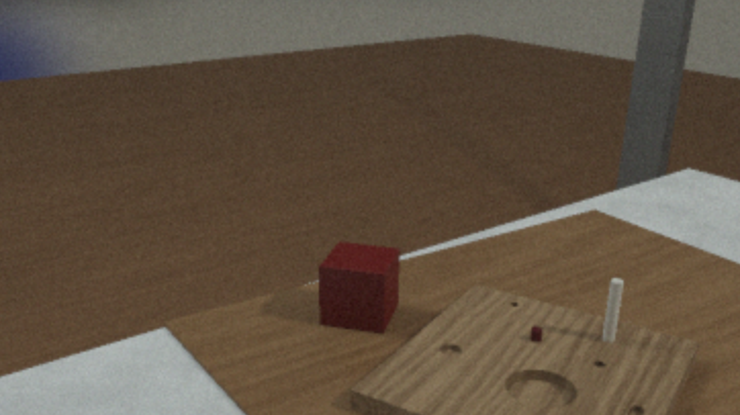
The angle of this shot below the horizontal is 20 deg.
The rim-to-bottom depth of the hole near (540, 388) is 0.006 meters.
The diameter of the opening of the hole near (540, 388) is 0.035 meters.
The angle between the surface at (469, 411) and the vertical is 90 deg.
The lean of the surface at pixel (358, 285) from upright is 0 deg.
